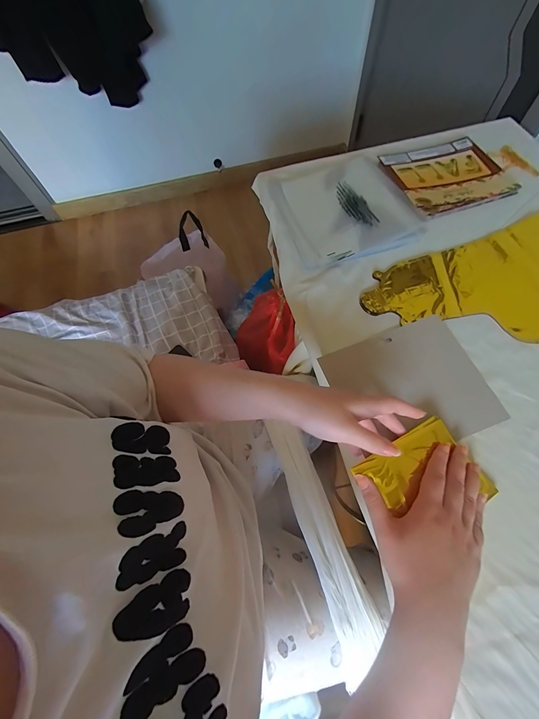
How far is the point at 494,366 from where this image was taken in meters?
0.399

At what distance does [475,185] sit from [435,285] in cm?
25.0

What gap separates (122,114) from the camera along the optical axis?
1442 millimetres

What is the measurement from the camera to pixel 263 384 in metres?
0.330

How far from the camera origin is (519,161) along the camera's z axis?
0.583 m

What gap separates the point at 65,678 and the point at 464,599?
31.0 centimetres

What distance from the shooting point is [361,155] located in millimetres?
602

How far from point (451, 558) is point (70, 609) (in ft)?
1.019

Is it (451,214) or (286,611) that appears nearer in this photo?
(286,611)

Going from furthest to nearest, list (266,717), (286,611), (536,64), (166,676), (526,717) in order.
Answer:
(536,64)
(266,717)
(286,611)
(526,717)
(166,676)

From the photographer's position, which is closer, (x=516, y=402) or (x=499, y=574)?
(x=499, y=574)

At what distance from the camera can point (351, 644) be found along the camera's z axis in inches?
16.51

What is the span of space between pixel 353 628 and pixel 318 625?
0.049 meters

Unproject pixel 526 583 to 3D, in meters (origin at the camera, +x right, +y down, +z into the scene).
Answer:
(0.264, 0.231, 0.304)

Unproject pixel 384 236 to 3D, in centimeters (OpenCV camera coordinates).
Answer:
(19.3, -20.7, 49.9)

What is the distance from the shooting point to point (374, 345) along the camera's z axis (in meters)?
0.423

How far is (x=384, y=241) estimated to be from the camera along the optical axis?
0.495 metres

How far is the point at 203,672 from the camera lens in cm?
21.2

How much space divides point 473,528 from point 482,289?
33.3 cm

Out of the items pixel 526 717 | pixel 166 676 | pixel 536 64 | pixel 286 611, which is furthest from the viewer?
pixel 536 64

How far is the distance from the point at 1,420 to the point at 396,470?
1.191ft

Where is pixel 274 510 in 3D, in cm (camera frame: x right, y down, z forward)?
(1.0, 30.5, 59.7)
